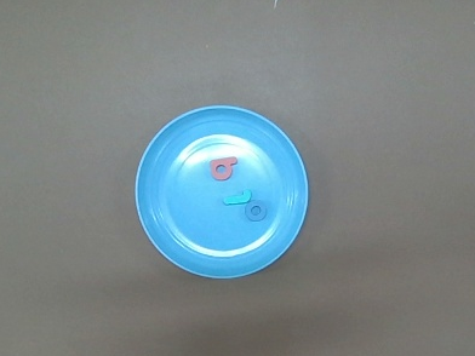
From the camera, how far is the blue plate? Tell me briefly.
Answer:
Depth: 55.0 centimetres.
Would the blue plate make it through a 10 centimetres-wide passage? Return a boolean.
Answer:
False
